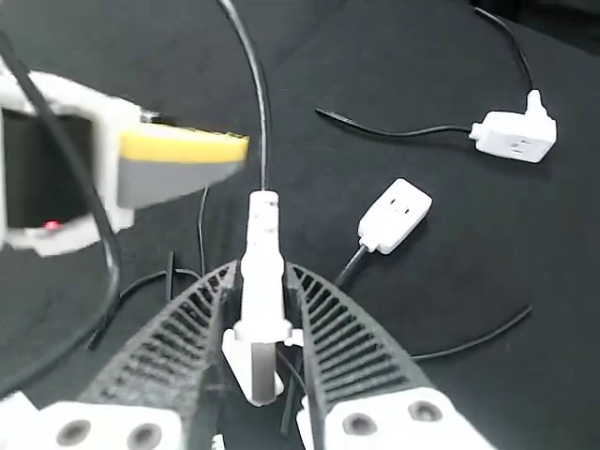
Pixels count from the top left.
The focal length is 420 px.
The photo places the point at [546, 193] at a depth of 32 cm.
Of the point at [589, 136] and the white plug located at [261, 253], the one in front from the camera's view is the white plug located at [261, 253].
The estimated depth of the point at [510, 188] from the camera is 32 cm.
